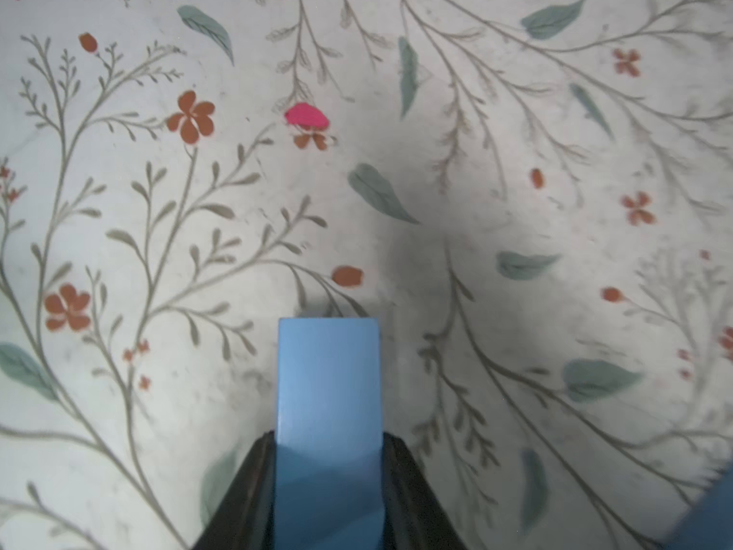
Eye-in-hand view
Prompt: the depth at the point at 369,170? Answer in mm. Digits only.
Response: 125

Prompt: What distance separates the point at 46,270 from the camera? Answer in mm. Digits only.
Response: 101

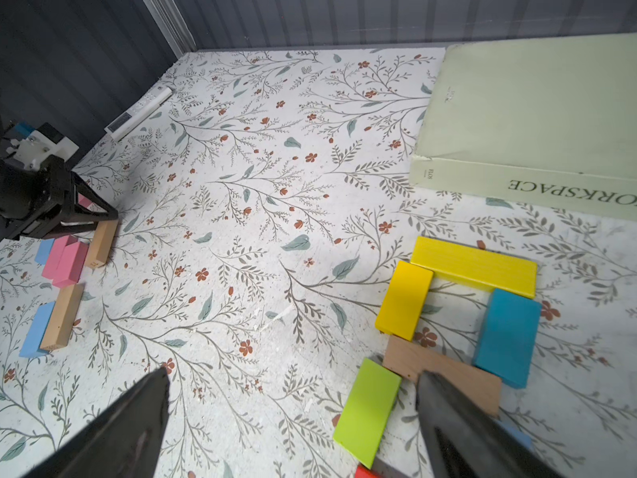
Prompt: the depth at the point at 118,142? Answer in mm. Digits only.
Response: 518

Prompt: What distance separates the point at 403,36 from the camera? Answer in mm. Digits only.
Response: 479

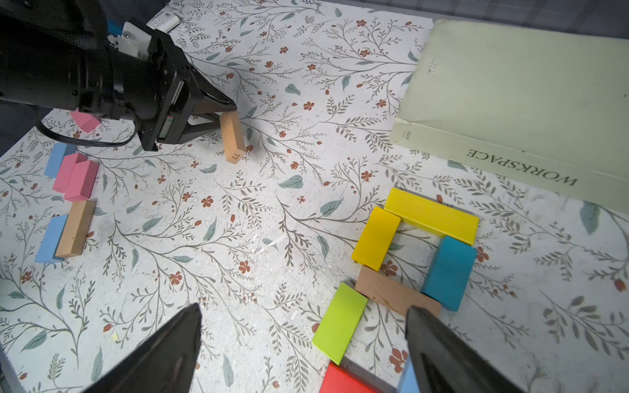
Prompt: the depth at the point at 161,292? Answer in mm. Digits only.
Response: 263

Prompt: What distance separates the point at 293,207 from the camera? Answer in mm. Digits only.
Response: 283

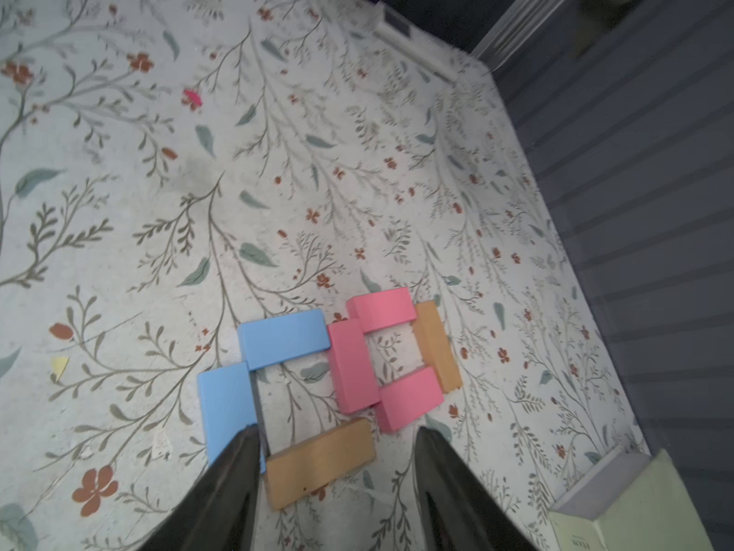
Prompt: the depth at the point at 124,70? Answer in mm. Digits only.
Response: 221

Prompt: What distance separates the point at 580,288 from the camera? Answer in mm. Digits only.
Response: 512

